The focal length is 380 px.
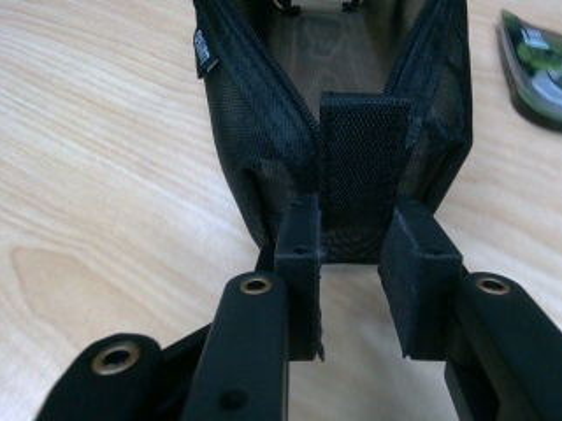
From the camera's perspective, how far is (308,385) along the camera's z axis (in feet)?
0.406

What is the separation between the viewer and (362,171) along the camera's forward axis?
87 mm

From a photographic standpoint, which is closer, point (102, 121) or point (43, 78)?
point (102, 121)

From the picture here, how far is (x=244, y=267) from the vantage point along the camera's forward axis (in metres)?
0.149

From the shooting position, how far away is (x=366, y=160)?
0.281 ft

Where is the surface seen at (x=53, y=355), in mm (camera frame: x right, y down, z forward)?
(-77, 49, 136)

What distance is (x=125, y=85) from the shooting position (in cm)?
22.2

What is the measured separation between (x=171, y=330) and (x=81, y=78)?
16.8 centimetres

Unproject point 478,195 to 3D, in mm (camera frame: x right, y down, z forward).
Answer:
(86, -7, 159)

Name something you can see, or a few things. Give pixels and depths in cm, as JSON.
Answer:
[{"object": "pouch", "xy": [338, 60], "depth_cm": 21.2}]

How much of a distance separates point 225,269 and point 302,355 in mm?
76

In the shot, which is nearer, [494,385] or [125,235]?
[494,385]

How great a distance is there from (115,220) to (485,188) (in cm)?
16.1

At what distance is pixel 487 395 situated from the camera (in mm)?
62

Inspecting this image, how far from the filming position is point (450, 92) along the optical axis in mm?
94

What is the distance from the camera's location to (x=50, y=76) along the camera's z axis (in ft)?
0.762

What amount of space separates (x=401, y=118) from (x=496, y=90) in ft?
0.514

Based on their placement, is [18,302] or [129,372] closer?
[129,372]
